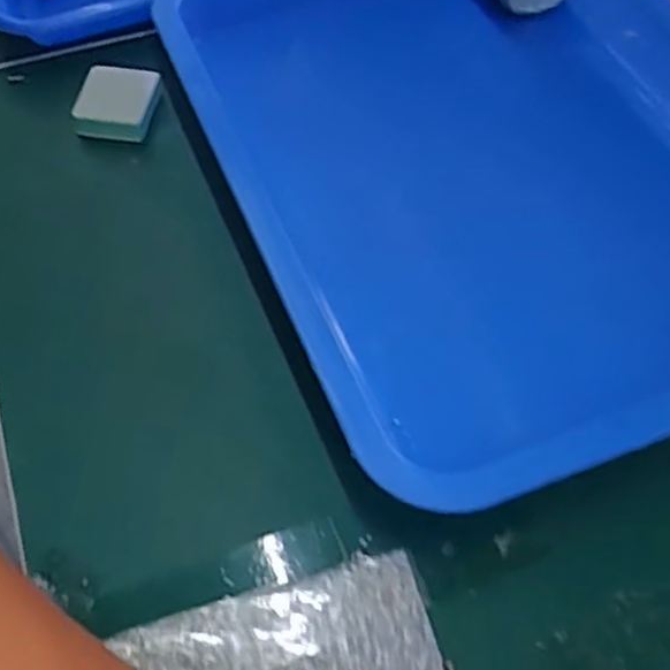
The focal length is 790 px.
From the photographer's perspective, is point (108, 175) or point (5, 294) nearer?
point (5, 294)

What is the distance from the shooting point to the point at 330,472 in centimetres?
31.4

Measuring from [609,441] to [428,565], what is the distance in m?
0.080

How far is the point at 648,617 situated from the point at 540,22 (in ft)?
1.101

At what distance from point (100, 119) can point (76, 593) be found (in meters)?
0.236

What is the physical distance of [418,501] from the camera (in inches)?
11.11

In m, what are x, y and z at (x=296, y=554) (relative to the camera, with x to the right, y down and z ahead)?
(-0.015, 0.083, 0.302)

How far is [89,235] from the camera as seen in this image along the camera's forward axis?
376 mm

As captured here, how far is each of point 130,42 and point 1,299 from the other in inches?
6.88

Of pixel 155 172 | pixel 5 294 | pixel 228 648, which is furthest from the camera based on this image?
pixel 155 172

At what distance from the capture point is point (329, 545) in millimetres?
304

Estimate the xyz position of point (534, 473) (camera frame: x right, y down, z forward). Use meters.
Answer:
(0.070, 0.049, 0.289)

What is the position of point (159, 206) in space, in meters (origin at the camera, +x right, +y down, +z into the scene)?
(-0.087, -0.063, 0.379)

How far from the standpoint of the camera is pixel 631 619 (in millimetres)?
296

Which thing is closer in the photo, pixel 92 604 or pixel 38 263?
pixel 92 604

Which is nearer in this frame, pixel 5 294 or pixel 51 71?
pixel 5 294

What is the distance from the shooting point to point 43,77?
42.8cm

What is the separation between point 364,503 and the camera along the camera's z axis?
1.016 ft

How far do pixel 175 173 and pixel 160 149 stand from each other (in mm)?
19

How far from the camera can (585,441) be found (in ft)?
0.978

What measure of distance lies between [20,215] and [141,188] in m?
0.062

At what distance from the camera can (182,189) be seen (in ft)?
1.256

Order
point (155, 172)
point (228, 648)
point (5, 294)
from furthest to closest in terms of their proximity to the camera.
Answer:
point (155, 172)
point (5, 294)
point (228, 648)
